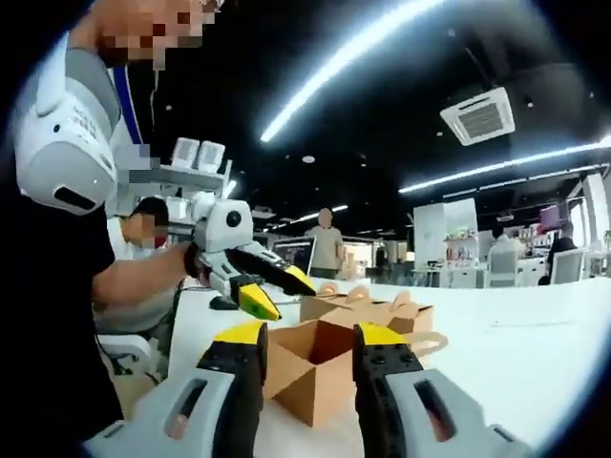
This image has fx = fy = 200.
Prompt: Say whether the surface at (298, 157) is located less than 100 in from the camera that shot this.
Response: no

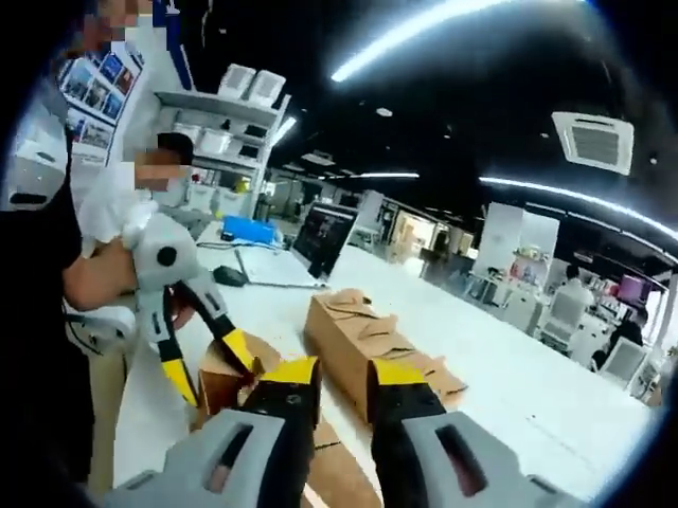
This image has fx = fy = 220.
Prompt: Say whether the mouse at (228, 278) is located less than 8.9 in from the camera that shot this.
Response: no

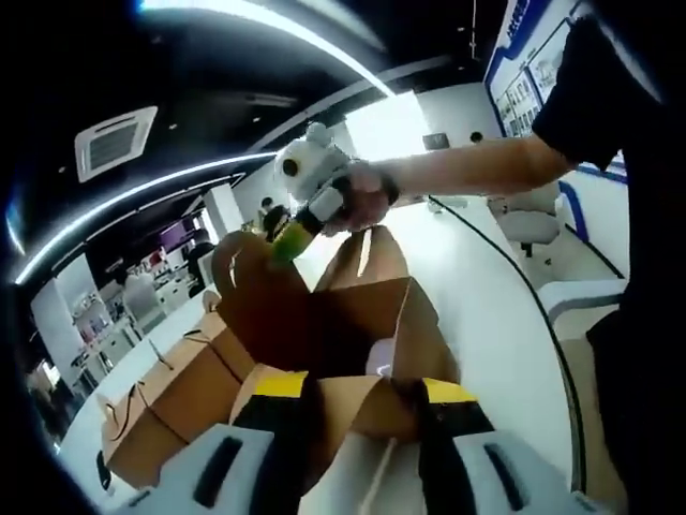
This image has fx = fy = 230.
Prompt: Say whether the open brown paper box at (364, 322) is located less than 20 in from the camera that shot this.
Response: yes

